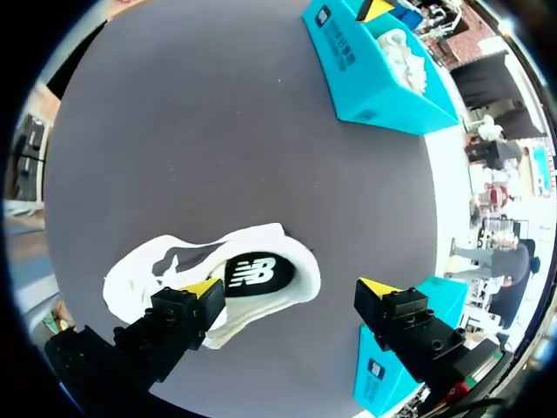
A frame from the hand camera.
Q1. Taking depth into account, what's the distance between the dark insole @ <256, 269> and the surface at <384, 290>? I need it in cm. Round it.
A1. 16 centimetres

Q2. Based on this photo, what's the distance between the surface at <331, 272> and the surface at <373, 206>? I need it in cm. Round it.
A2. 14 centimetres

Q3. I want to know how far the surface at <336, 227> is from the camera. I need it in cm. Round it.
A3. 29 centimetres

